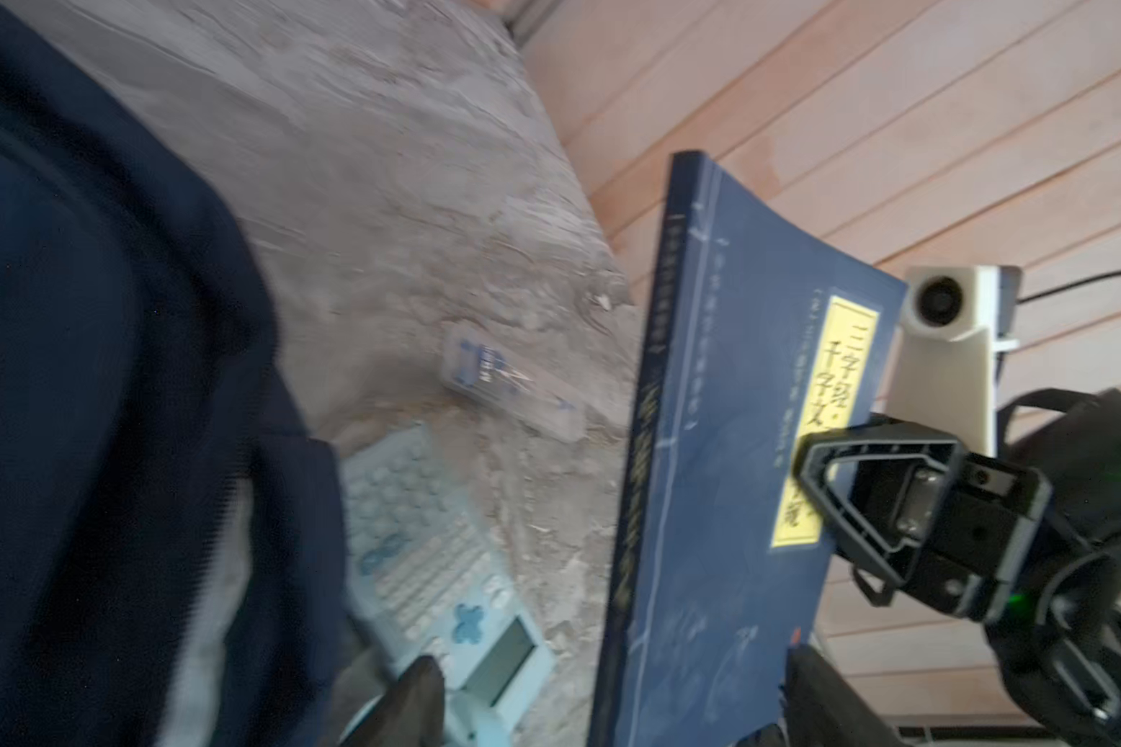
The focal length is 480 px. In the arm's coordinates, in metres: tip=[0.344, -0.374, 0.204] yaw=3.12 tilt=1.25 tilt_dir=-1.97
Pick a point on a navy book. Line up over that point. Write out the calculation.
Navy book: pixel (769, 316)
Where the gripper would land: (321, 715)
Offset right in the picture ≈ 0.038 m
Offset up in the picture ≈ 0.095 m
Picture right, in the arm's axes = (cos(yaw), sin(yaw)) = (cos(3.12), sin(3.12)) = (-1.000, 0.022)
Picture up, in the arm's axes = (-sin(yaw), cos(yaw)) = (-0.022, -1.000)
Move = offset right × picture right + offset up × picture up = 0.038 × (-1.000, 0.022) + 0.095 × (-0.022, -1.000) = (-0.040, -0.094) m
New position = tip + move = (0.344, -0.374) + (-0.040, -0.094) = (0.304, -0.468) m
Length of the move = √((-0.040)² + (-0.094)²) = 0.102 m
Lined up before the move (within 0.02 m)? 0.102 ≥ 0.02, so no
